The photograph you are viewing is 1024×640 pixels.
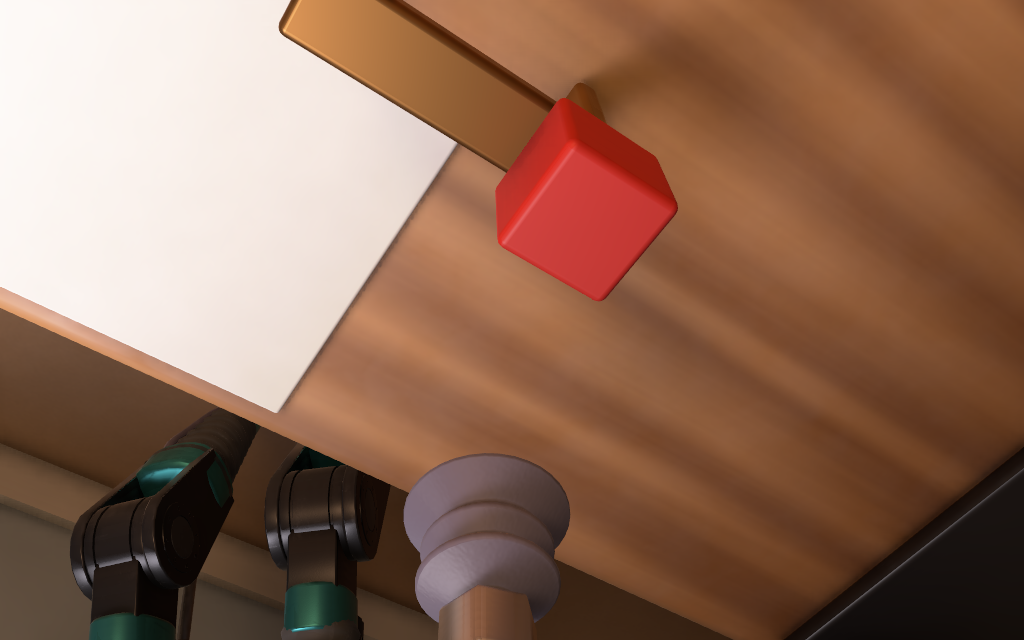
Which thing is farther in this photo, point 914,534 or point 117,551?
point 117,551

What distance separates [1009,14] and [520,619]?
334 mm

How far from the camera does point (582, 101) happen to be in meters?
0.326

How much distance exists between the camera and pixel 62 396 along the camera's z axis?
1.328 m

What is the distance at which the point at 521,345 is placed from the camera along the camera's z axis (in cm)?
41.2

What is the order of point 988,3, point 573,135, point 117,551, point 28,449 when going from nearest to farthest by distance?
point 573,135
point 988,3
point 117,551
point 28,449

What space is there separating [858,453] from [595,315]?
6.53 inches

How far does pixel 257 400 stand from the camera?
0.419 m

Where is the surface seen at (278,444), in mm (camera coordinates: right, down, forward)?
(-369, 197, 1393)

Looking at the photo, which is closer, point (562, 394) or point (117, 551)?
point (562, 394)

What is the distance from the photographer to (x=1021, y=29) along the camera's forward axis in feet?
1.119

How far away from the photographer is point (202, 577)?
1.420 m

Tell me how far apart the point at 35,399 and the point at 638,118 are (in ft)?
4.128

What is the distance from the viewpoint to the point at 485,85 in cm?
27.5

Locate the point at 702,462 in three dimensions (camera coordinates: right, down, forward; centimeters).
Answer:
(9.8, 7.4, 45.6)

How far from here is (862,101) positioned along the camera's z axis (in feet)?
1.163

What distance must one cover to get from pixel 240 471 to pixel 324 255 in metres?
1.134

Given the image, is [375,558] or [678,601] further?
[375,558]

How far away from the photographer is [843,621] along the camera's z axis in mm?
508

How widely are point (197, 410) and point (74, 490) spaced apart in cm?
24.6

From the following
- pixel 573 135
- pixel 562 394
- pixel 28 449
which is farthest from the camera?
pixel 28 449

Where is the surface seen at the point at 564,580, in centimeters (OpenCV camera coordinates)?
(9.4, 46.8, 158.5)

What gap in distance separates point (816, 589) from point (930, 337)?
0.176 meters
